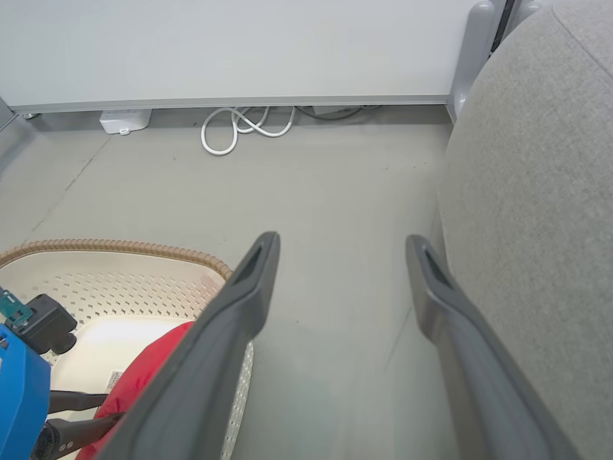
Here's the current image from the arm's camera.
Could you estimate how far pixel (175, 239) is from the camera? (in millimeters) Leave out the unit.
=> 543
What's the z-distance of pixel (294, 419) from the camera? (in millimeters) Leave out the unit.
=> 367
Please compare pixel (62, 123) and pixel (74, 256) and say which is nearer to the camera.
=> pixel (74, 256)
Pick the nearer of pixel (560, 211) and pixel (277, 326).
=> pixel (560, 211)
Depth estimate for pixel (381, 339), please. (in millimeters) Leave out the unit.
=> 408
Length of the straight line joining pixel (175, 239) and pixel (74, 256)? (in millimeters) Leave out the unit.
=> 186
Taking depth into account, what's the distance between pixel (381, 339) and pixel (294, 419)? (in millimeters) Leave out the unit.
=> 139
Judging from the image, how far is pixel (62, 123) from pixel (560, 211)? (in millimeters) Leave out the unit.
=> 974
